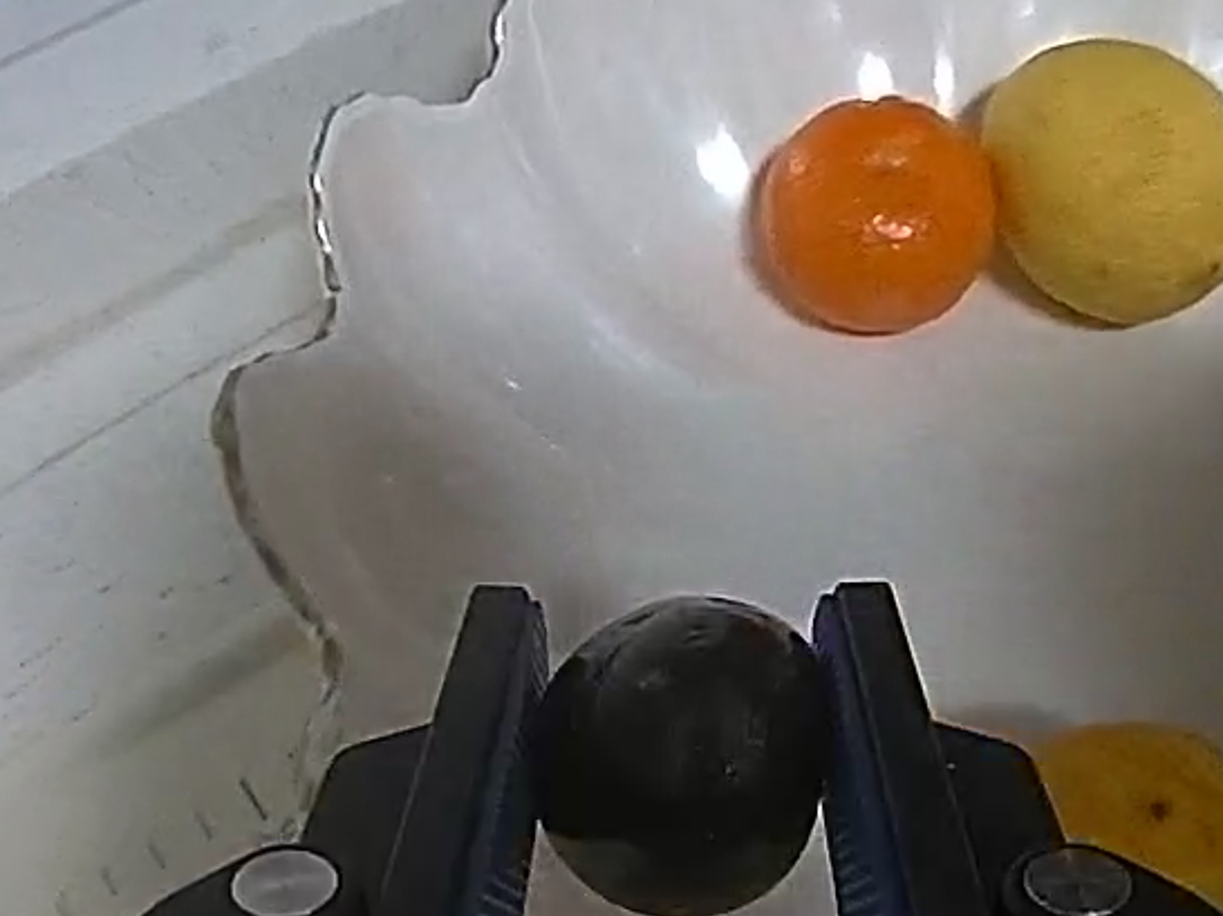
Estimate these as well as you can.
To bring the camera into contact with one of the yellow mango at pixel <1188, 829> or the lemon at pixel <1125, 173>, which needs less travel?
the yellow mango

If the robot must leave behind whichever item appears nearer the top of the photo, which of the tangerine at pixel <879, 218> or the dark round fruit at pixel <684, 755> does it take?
the dark round fruit

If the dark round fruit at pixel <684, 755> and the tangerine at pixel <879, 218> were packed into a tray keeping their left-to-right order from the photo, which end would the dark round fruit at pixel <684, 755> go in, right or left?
left

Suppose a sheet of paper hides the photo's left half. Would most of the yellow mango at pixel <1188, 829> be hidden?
no

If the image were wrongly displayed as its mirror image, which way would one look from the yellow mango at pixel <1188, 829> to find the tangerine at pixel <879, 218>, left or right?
right

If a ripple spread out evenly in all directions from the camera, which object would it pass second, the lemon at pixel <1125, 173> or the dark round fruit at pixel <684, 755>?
the lemon

